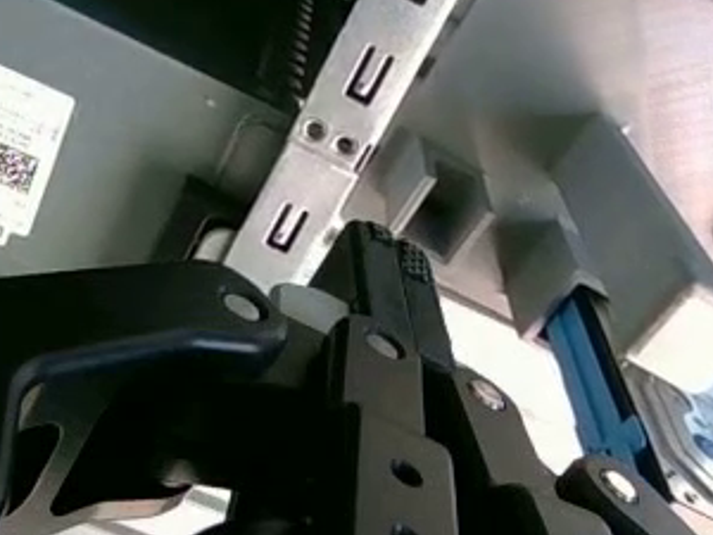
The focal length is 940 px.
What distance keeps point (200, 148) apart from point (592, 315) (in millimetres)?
190

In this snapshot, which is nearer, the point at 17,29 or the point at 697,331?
the point at 17,29

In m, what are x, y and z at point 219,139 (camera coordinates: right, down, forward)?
(-0.031, -0.028, 0.211)

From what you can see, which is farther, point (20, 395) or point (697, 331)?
point (697, 331)

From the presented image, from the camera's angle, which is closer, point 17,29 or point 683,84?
point 17,29

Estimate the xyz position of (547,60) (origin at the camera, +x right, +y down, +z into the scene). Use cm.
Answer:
(7.1, -7.6, 36.0)

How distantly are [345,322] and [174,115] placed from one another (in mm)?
100

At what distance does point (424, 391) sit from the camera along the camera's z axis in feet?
0.41

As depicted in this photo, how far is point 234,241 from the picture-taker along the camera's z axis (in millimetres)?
208

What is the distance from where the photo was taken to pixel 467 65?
36.1 centimetres

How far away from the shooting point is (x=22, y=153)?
21.2cm

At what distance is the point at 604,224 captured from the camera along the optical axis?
12.39 inches

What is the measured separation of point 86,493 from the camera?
0.11 m

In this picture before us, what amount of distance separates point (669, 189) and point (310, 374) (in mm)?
300

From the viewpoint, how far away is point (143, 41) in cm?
20.2

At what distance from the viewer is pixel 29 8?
0.20m

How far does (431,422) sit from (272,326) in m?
0.02

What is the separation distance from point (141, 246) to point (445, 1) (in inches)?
3.56

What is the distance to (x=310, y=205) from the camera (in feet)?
0.67

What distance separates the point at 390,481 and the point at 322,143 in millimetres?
116

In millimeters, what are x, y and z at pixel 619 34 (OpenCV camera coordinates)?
(95, -84, 355)

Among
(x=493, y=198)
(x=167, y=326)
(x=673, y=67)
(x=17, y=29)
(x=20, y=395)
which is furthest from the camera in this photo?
(x=493, y=198)

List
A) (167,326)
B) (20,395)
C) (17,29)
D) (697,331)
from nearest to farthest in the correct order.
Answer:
1. (20,395)
2. (167,326)
3. (17,29)
4. (697,331)
